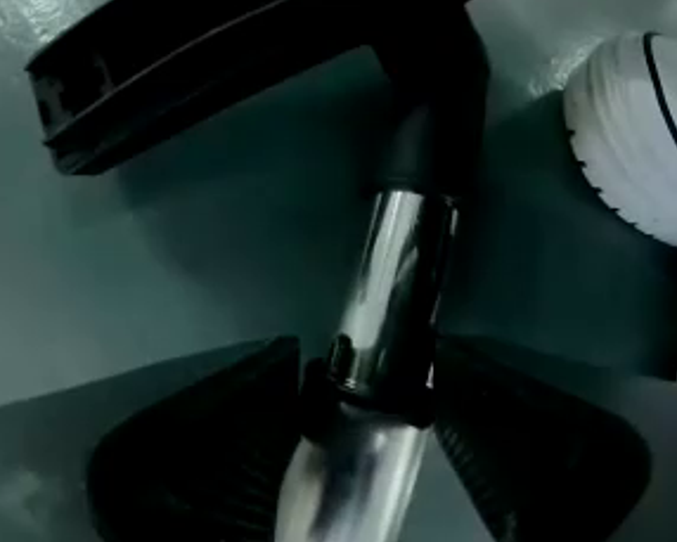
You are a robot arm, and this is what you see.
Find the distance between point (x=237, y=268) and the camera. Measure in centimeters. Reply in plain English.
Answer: From the lens, point (x=237, y=268) is about 15.2cm away.
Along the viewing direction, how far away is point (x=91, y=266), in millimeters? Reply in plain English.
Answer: The z-distance from the camera to point (x=91, y=266) is 144mm.
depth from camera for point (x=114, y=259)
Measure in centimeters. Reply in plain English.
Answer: Point (x=114, y=259) has a depth from the camera of 14.6cm.
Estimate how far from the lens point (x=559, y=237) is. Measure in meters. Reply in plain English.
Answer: The estimated depth of point (x=559, y=237) from the camera is 0.176m.
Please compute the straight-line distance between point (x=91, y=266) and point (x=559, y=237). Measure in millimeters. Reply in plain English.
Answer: Straight-line distance, point (x=91, y=266) to point (x=559, y=237): 230mm.
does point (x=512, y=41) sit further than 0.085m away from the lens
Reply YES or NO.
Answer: YES
